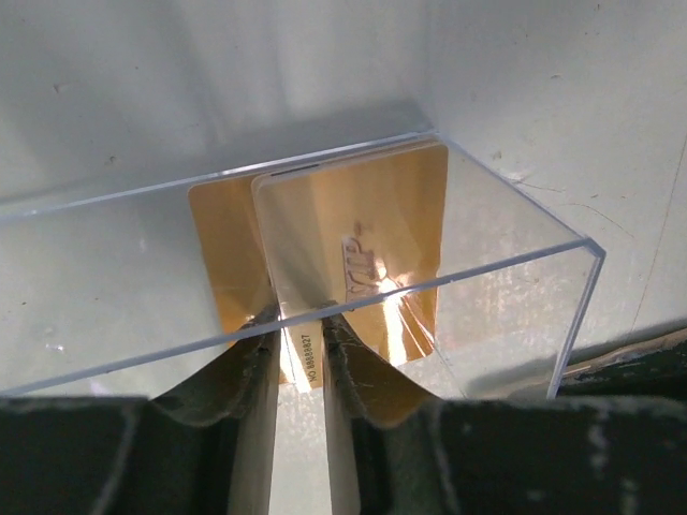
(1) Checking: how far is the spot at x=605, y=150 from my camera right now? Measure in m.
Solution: around 0.160 meters
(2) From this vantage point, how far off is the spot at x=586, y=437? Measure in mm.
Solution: around 34 millimeters
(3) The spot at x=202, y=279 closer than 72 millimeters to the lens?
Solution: no
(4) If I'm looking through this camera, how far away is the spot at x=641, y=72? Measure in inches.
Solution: around 5.7 inches
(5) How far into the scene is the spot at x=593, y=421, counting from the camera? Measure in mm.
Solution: around 34 millimeters
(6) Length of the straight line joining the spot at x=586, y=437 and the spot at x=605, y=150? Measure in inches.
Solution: around 6.0 inches
